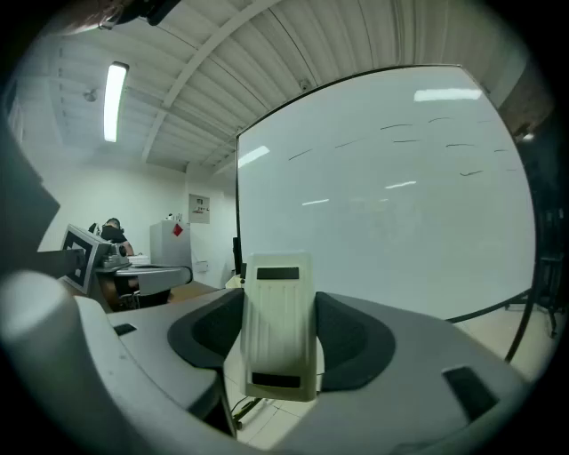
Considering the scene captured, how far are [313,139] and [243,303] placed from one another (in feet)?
1.622

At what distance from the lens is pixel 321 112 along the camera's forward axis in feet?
1.282

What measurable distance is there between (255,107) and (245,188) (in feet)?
5.280

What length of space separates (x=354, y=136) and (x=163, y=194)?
271.9 centimetres

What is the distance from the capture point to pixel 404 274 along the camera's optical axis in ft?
0.864

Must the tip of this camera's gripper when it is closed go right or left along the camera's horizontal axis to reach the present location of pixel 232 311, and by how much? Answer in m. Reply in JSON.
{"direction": "left", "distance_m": 0.026}

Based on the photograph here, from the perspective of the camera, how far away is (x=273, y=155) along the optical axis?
0.494 m

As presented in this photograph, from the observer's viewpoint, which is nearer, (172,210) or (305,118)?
(305,118)

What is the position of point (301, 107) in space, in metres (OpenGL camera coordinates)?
(0.068, 0.480, -0.433)

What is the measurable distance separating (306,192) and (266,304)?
1.233 ft

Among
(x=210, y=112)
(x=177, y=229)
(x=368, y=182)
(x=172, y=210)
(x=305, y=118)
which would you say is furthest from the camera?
(x=172, y=210)

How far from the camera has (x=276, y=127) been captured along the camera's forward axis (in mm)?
496

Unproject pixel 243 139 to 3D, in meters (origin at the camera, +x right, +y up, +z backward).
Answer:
(-0.214, 0.443, -0.603)

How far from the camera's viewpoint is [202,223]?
2303 mm

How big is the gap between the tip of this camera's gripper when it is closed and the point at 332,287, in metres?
0.319

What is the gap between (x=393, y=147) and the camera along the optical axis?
27.8 cm

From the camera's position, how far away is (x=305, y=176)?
41.9cm

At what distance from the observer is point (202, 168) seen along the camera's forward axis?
239.1 cm

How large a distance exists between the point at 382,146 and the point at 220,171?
293.0cm

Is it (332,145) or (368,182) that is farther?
(332,145)

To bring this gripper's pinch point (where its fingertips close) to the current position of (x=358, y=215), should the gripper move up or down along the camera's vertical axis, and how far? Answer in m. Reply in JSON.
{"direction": "up", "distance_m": 0.082}

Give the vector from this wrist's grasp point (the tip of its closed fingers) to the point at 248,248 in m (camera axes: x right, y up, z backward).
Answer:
(-0.144, -0.038, -0.432)

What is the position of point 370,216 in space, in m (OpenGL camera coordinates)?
(0.223, 0.026, -0.317)

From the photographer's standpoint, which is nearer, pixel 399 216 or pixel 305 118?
pixel 399 216

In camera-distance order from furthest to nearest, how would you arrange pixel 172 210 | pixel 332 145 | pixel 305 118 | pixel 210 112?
pixel 172 210, pixel 210 112, pixel 305 118, pixel 332 145

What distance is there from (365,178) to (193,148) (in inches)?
105.82

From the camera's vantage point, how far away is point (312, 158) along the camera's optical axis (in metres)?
0.408
